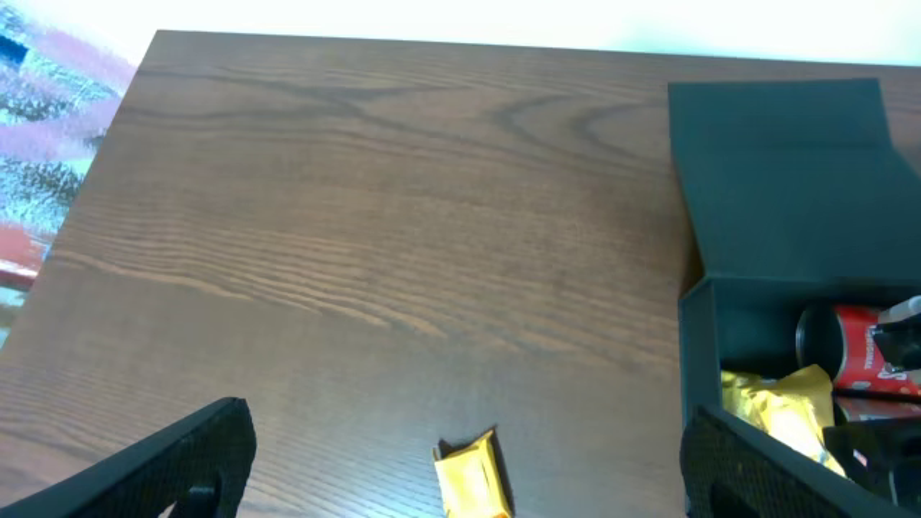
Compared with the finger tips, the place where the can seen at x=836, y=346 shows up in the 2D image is higher.
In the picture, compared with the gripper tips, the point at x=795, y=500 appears lower.
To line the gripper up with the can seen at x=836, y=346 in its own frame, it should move 11 inches right and 5 inches down.
